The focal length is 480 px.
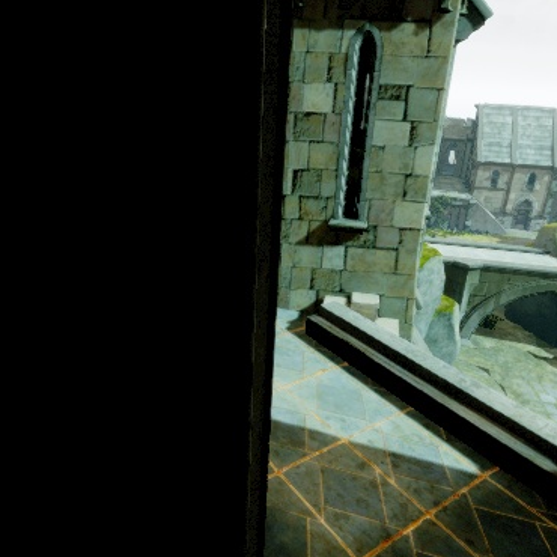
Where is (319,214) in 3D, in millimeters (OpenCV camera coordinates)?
(554, -824, 6214)

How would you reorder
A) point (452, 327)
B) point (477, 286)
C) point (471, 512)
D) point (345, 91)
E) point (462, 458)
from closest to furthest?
point (471, 512) → point (462, 458) → point (345, 91) → point (452, 327) → point (477, 286)

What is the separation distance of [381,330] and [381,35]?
330cm

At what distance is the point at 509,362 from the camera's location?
26427 millimetres

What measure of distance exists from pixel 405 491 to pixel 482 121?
2354 inches

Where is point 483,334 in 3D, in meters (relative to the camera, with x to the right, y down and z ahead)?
(12.54, 3.43, 29.07)

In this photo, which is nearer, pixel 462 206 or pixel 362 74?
pixel 362 74

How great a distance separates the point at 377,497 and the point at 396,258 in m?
3.29

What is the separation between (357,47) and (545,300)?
91.0ft

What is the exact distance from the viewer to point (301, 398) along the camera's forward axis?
15.8ft

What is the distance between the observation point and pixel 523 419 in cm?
410

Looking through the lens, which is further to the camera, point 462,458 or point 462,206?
point 462,206

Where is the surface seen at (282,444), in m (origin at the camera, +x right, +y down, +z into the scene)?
(0.05, 1.45, 4.19)

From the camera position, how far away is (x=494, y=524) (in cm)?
351

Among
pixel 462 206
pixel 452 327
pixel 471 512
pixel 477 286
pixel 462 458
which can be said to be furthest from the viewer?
pixel 462 206

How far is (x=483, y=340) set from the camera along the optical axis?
28448mm

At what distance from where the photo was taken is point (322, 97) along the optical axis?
5691 millimetres

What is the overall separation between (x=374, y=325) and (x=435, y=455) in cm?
175

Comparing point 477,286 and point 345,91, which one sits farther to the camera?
point 477,286

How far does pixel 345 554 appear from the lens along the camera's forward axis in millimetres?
3235

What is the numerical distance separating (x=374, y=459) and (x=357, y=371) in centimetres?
136

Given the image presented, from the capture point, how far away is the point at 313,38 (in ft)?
18.0

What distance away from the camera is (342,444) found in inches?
166
